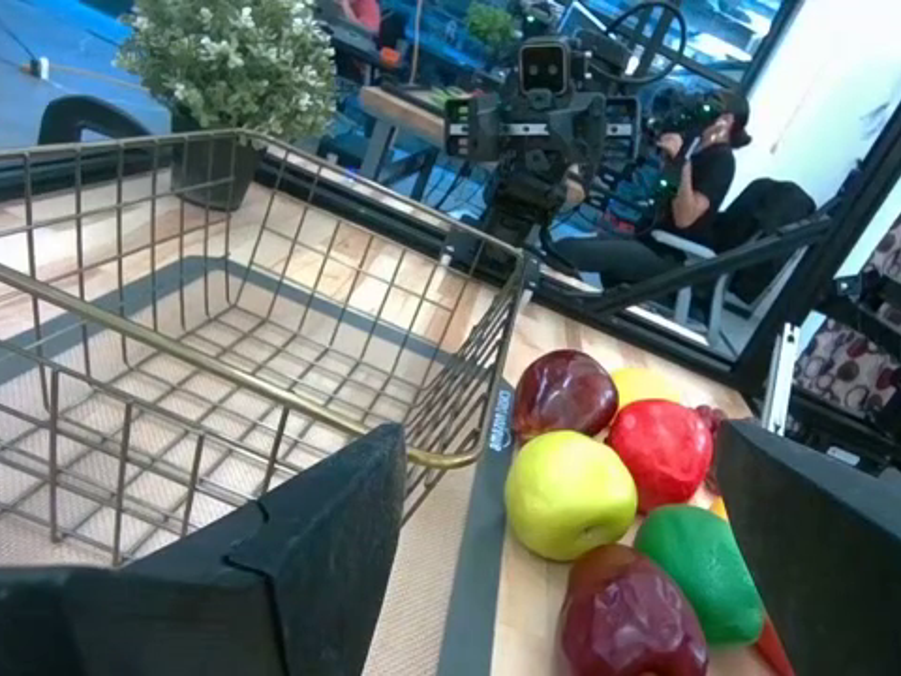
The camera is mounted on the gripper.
How far should you strafe to line up with the maroon fruit located at x=564, y=387?
Right by 3.1 centimeters
How far should you strafe to line up with the green pear?
Right by 2.3 centimeters
How far should you strafe to line up with the basket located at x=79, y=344?
Left by 25.0 centimeters
Tell me whether the hand should shift up or down, as the wrist camera sees it, to point at the green pear.
Down
Would moving the gripper 30 centimeters in its pointing direction leave it still before the basket?
No
